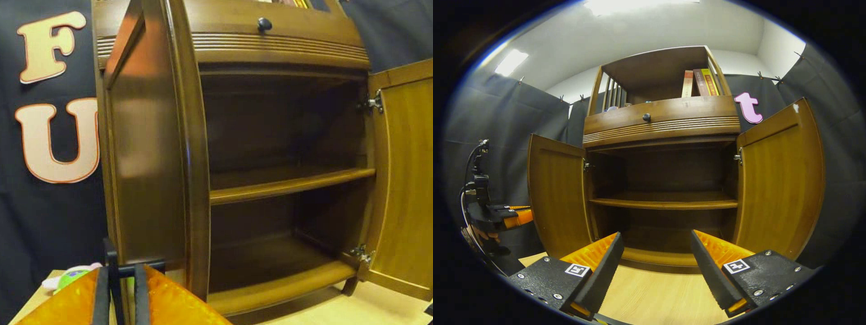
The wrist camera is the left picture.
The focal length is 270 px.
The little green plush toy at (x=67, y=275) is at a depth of 545 millimetres.
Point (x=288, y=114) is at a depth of 790 millimetres.
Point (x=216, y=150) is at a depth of 743 millimetres.
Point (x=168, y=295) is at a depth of 104 millimetres.
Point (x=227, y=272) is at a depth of 646 millimetres.
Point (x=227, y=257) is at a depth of 741 millimetres.
